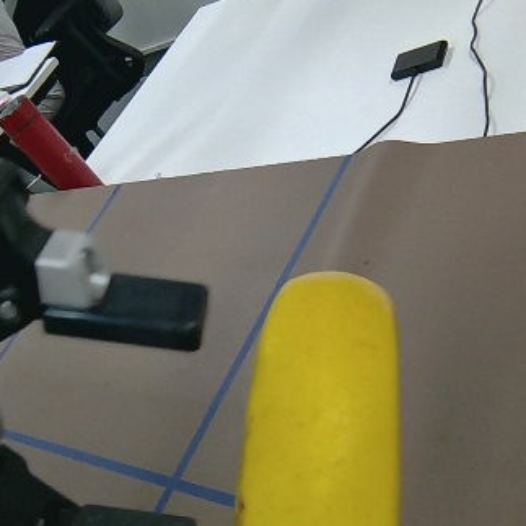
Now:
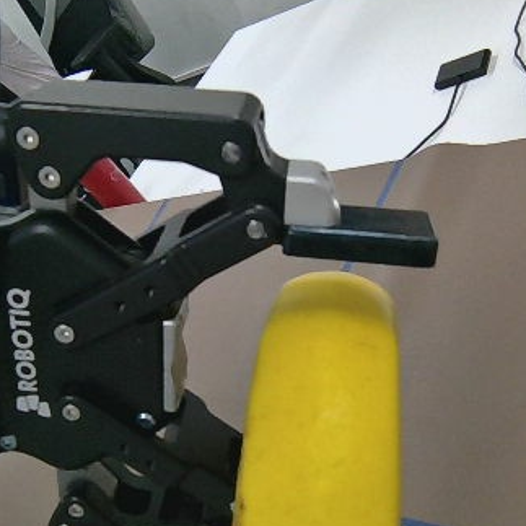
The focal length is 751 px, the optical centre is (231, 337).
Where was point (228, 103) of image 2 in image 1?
moved
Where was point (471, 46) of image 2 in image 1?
[429, 36]
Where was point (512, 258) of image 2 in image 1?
[450, 263]
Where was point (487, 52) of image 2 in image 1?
[444, 44]
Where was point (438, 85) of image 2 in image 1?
[395, 75]
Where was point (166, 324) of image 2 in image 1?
moved
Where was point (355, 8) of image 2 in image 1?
out of view
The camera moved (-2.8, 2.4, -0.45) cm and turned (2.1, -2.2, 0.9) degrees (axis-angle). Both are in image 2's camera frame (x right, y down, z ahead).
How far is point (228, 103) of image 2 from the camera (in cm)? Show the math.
Same point in image 1: it moved, so can't triangulate
Depth ≈ 17.8 cm
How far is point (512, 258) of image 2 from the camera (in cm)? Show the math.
Same point in image 1: (450, 263)
Lens distortion: small
Corrected for the turn = (450, 263) rotated by (-2.1, 2.2, -0.9) degrees = (480, 286)
Disparity in x = 480 − 512 = -32 px
Pixels from centre = 480 − 231 = 249 px
Depth = (focal length × move right − pixels from centre × move ahead) ÷ disparity = (751 × (-2.8) − 249 × (-0.45)) ÷ (-32) = (-2102.8 − (-112.05)) ÷ (-32) = -1990.75 ÷ (-32) = 62.2 cm
